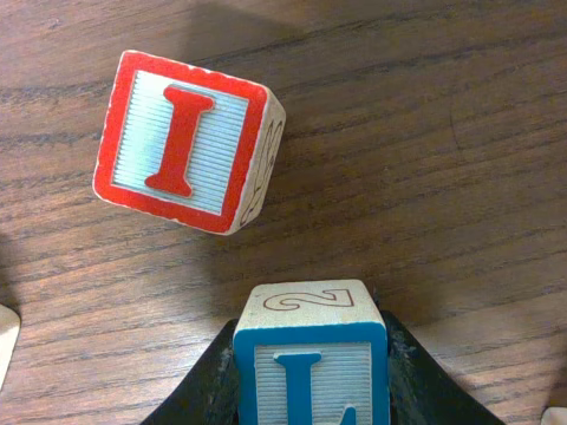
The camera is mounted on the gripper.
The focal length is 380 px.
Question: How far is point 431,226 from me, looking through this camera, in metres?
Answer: 0.099

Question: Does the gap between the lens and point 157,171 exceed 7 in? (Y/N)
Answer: N

